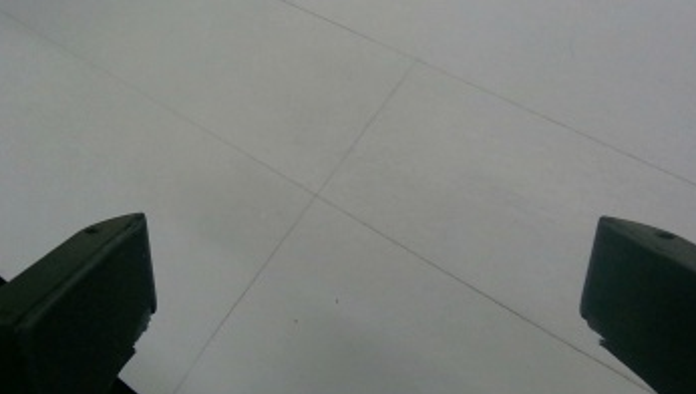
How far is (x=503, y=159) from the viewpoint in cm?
20.8

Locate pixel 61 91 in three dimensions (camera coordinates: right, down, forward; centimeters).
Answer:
(-15.8, -5.8, 23.2)

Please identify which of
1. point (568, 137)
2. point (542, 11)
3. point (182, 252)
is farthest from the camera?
point (542, 11)

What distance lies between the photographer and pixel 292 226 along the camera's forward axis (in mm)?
196

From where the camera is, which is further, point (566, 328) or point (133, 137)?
point (133, 137)

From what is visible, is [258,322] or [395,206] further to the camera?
[395,206]

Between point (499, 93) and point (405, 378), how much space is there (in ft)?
0.47

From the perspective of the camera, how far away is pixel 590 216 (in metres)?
0.20

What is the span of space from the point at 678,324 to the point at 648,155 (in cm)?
15.8

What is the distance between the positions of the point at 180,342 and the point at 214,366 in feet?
0.06

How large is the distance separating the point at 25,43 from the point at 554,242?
0.30 m

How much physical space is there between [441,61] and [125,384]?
0.21 metres

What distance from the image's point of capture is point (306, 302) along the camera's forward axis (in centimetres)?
18.2

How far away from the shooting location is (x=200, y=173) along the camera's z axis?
0.683 feet

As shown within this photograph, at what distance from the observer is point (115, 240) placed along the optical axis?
0.08m

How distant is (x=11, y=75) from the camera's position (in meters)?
0.24

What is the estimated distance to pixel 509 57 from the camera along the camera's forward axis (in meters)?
0.23

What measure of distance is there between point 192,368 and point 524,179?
166 millimetres

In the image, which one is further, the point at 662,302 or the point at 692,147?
the point at 692,147

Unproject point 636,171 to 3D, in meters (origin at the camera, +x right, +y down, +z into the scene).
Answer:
(0.130, -0.011, 0.204)

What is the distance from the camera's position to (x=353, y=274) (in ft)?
0.61

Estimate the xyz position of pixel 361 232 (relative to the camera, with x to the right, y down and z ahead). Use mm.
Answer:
(6, 16, 194)

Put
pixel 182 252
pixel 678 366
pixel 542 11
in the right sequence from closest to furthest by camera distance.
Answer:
pixel 678 366
pixel 182 252
pixel 542 11
